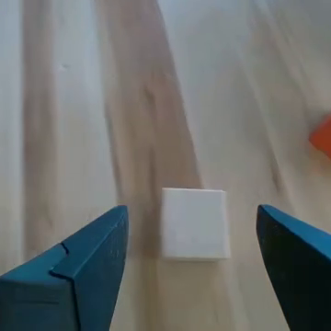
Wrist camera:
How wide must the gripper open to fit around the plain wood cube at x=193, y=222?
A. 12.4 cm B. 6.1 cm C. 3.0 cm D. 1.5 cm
C
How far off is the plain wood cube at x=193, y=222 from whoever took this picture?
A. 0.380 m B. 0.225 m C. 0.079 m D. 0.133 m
D
